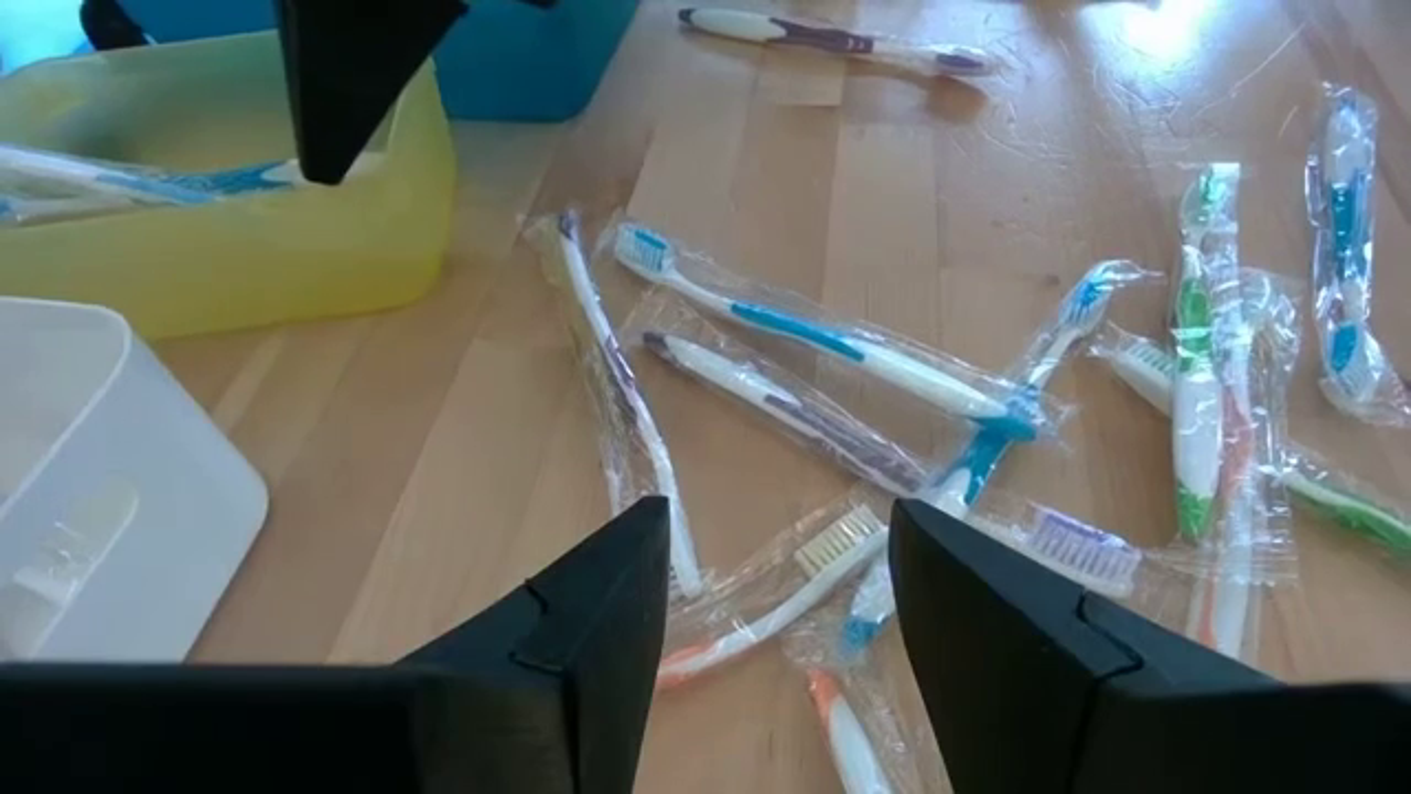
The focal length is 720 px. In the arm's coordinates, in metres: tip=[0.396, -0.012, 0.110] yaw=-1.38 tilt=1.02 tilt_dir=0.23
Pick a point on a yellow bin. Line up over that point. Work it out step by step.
Yellow bin: pixel (305, 252)
Spot straight below the gripper: (770, 723)
Offset right in the picture ≈ -0.174 m
Offset up in the picture ≈ 0.164 m
Picture right, in the arm's axes = (cos(yaw), sin(yaw)) = (cos(-1.38), sin(-1.38)) = (0.190, -0.982)
Picture up, in the arm's axes = (-sin(yaw), cos(yaw)) = (0.982, 0.190)
Move = offset right · picture right + offset up · picture up = -0.174 · (0.190, -0.982) + 0.164 · (0.982, 0.190) = (0.128, 0.202) m
Target = tip + move = (0.396, -0.012) + (0.128, 0.202) = (0.524, 0.190) m
Length of the move = √(0.128² + 0.202²) = 0.239 m
Lined up to begin with (within 0.02 m)? 0.239 ≥ 0.02, so no
